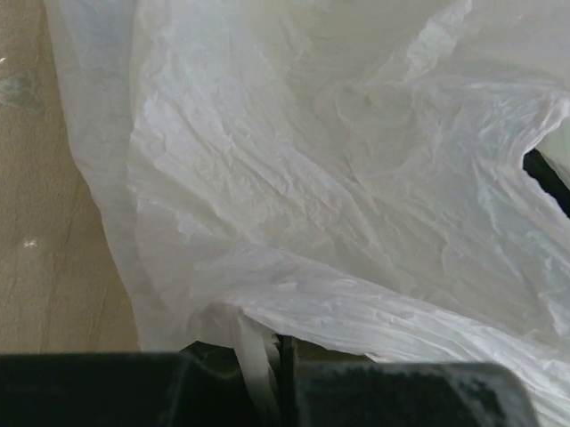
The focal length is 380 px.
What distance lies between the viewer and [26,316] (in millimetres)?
181

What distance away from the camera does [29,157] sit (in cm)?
16.7

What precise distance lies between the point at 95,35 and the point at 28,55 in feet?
0.090

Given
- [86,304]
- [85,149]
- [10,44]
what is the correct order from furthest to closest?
[86,304]
[85,149]
[10,44]

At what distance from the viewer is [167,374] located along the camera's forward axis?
34mm

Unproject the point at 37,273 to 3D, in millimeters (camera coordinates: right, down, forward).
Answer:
(-113, 28, 180)

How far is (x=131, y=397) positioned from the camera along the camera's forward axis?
0.032m

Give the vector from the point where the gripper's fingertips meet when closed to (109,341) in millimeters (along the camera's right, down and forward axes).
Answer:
(-95, 44, 64)

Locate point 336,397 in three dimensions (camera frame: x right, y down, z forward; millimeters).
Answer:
(4, 15, 31)

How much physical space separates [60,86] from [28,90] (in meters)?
0.012

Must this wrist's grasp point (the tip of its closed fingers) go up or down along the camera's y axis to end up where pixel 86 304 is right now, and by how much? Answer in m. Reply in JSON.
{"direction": "down", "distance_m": 0.021}

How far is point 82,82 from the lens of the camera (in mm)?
171

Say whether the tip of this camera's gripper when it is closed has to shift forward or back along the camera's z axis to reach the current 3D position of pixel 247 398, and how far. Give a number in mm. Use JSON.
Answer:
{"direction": "back", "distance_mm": 91}

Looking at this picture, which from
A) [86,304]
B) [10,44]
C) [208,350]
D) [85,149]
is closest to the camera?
[208,350]

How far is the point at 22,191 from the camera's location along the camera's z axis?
0.168 m

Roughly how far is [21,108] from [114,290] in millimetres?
96

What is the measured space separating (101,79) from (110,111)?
0.046 ft

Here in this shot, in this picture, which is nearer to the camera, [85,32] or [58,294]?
[85,32]

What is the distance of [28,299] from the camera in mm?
180

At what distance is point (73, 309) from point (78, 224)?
44 mm

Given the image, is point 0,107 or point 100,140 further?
point 100,140

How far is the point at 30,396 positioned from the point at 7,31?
6.70 inches

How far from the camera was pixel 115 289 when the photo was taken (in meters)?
0.207

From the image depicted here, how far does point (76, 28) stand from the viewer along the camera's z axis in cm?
16.4

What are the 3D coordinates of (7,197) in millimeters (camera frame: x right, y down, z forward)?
(-116, -7, 165)

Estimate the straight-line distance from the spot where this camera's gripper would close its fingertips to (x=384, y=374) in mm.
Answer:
116

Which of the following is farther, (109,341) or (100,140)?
(109,341)
